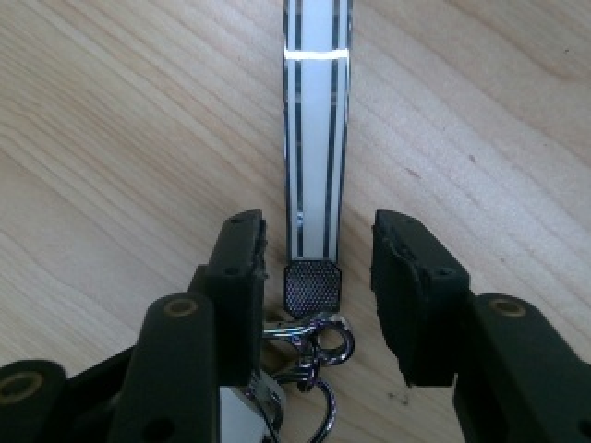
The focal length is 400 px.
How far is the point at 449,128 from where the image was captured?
0.117m

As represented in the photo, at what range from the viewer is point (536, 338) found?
62 mm

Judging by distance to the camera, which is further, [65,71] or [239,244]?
[65,71]

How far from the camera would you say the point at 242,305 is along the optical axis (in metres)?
0.072

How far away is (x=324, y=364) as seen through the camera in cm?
11.9

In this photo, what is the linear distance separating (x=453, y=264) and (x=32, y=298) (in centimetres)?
12.6

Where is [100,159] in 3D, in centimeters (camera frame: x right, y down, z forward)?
(-6.0, -1.9, 12.2)

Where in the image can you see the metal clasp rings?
(309, 347)

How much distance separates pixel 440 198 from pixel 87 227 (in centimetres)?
10.8

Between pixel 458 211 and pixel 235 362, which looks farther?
pixel 458 211

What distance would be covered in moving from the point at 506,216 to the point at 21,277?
15.1cm

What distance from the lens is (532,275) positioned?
11.9 cm

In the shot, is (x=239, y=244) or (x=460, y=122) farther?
(x=460, y=122)

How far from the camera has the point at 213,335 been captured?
0.063m

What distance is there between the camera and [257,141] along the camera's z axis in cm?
12.0

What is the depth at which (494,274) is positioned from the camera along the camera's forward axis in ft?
0.392

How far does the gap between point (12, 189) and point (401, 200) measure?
0.397 ft

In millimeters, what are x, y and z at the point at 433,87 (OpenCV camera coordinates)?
(40, -39, 117)
